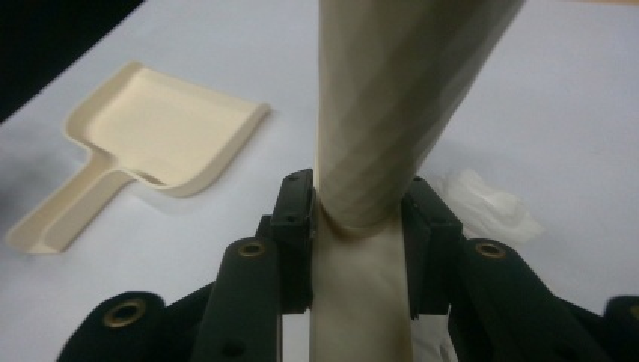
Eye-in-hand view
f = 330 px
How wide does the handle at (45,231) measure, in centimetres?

3.4 cm

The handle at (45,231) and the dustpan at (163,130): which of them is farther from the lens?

the dustpan

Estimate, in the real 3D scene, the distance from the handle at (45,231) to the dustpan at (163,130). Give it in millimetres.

111 mm

